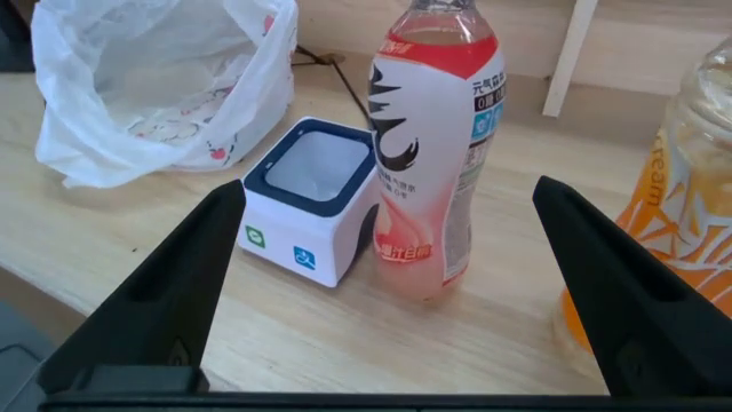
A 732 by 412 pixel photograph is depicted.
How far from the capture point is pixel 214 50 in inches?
22.95

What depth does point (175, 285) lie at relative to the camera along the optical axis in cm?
8.2

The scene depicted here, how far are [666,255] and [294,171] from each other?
0.231 metres

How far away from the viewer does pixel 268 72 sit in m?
0.376

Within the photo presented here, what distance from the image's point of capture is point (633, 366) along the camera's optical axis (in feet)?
0.258

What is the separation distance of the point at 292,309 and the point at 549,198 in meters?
0.212

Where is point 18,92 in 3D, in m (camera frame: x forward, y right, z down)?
(0.597, -0.549, -0.182)

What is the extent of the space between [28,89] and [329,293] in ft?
2.155

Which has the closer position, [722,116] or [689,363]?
[689,363]

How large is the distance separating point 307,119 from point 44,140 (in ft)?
0.948

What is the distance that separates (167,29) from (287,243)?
17.77 inches

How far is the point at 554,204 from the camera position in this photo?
0.370ft

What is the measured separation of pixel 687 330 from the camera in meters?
0.070

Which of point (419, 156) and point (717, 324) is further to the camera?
point (419, 156)

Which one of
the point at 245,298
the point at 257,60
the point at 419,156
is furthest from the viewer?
the point at 257,60

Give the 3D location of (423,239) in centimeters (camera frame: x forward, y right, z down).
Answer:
(21.5, 3.5, 2.0)

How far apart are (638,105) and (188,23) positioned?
60.2 cm

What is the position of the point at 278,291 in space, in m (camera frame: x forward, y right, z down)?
(0.290, -0.065, 0.066)

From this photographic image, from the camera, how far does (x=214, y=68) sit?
1.930 ft

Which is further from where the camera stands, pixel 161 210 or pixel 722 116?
pixel 161 210

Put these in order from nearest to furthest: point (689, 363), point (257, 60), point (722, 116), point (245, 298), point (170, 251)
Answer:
point (689, 363), point (170, 251), point (722, 116), point (245, 298), point (257, 60)

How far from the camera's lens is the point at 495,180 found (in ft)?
1.202

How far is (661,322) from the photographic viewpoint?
0.072m
